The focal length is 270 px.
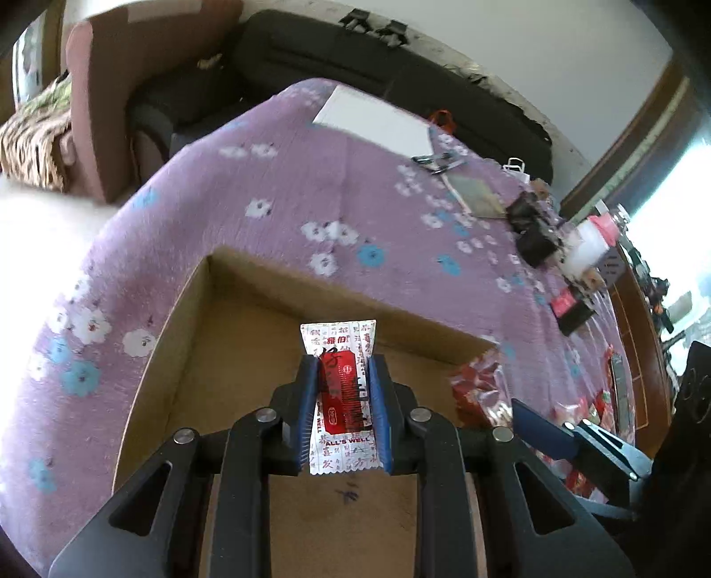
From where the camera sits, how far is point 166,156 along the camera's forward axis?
2.708 feet

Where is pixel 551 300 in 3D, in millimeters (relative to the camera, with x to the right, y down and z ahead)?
(292, 12, 302)

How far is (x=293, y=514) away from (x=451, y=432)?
0.337ft

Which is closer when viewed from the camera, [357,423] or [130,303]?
[357,423]

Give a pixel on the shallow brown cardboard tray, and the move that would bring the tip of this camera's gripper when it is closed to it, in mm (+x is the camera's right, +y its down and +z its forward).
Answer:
(186, 355), offset (-84, 0, -2)

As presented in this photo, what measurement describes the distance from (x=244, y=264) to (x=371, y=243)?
0.12 metres

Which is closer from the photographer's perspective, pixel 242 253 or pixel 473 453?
pixel 473 453

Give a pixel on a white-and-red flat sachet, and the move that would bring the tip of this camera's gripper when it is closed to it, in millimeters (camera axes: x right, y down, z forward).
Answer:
(342, 391), offset (0, 8, -18)

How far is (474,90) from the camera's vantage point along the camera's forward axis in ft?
3.15

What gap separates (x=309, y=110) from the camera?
0.33 m

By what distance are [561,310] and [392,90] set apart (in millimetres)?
1197

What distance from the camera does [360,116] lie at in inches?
14.39

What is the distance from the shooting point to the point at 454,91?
3.197ft

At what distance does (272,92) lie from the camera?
3.308 feet

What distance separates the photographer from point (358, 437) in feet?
0.34

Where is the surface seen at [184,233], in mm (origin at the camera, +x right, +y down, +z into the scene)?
(-109, -40, 163)

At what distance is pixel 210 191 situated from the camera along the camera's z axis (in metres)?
0.19

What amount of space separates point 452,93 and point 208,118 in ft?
3.60

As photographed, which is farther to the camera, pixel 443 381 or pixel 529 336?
pixel 529 336
